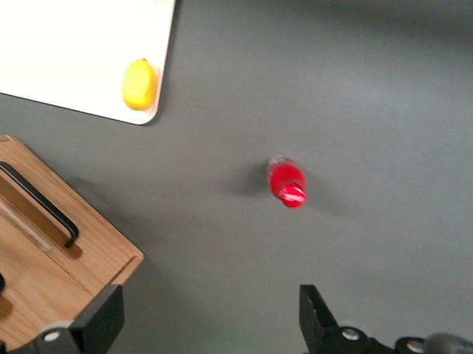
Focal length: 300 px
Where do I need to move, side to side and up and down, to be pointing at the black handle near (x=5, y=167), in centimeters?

Left: 32.3 centimeters and up: 4.6 centimeters

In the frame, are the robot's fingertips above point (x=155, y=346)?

Yes

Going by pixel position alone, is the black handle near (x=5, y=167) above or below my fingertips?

Above

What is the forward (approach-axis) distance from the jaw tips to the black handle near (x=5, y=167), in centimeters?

About 29.8 centimeters

